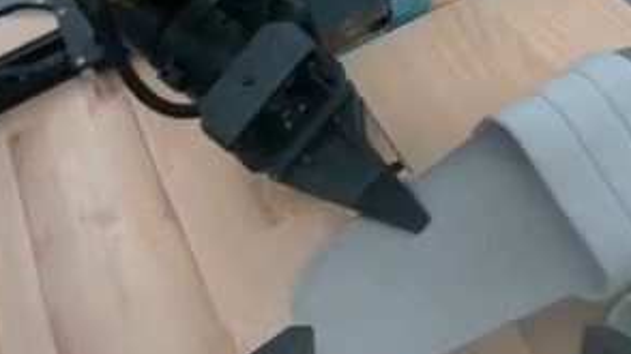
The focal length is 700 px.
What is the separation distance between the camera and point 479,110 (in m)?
0.448

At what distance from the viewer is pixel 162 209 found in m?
0.673

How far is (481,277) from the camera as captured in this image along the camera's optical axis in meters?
0.326

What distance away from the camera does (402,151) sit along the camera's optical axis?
0.444 metres

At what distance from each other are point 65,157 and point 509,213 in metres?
0.555

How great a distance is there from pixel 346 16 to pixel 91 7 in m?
0.120

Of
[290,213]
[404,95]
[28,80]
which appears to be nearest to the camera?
[404,95]

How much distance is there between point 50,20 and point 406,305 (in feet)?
2.381

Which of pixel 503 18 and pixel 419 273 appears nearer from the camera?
pixel 419 273

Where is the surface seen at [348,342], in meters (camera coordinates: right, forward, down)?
(0.017, 0.331, 0.080)

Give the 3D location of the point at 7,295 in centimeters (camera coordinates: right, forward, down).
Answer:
(-27.9, 66.1, 10.9)

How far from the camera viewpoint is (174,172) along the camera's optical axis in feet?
2.285

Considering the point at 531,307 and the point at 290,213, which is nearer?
the point at 531,307

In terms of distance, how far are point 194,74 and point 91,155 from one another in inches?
17.35

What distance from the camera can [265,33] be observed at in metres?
0.280

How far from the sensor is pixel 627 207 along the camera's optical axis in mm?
297

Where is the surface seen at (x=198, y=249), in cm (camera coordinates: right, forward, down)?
(-10.2, 63.0, 6.6)

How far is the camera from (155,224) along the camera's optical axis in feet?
2.178

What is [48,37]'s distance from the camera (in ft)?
2.843

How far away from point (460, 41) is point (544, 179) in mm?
217

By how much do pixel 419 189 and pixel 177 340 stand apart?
0.318 meters

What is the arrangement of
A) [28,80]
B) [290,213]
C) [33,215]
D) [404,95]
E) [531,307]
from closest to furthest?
[531,307] < [404,95] < [290,213] < [33,215] < [28,80]

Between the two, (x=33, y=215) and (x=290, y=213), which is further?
(x=33, y=215)
